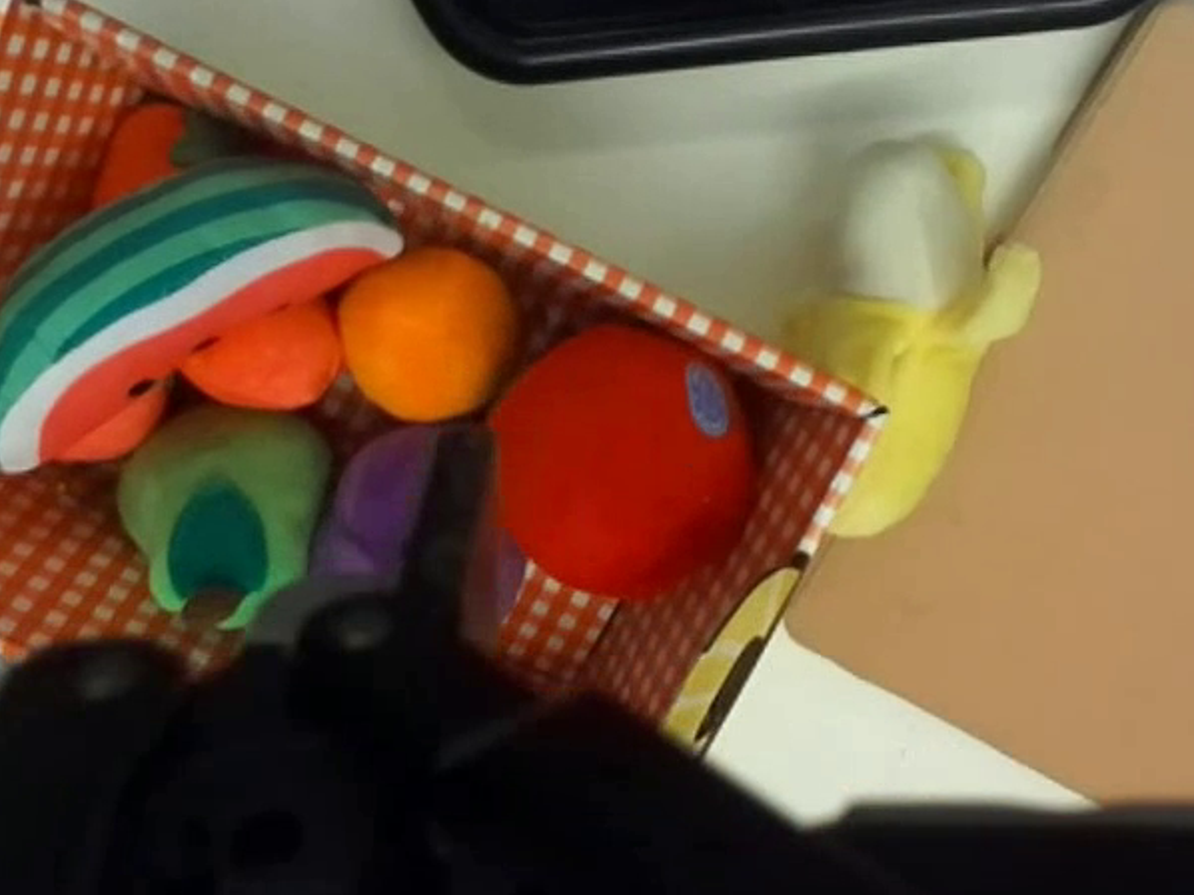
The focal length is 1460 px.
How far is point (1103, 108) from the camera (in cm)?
47.2
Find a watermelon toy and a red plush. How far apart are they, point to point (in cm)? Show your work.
Watermelon toy: pixel (246, 234), depth: about 39.9 cm
Red plush: pixel (627, 460), depth: about 41.1 cm
Gap in the image plane: about 12.2 cm
Depth gap = 41.1 - 39.9 = 1.2 cm
Total distance = sqrt(gap in the image plane^2 + depth gap^2) = sqrt(12.2^2 + 1.2^2) = 12.3 cm
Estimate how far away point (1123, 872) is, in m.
0.091
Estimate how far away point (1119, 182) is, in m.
0.477
